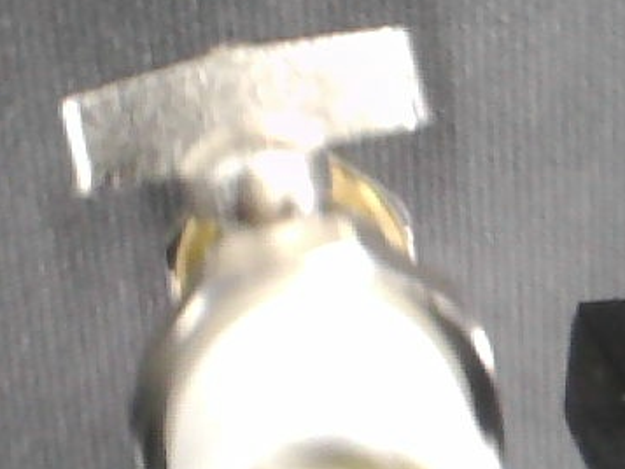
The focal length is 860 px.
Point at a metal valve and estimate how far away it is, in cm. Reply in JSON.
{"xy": [317, 424], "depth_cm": 8.1}
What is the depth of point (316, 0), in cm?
15.9
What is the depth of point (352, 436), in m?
0.081
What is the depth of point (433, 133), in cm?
16.5
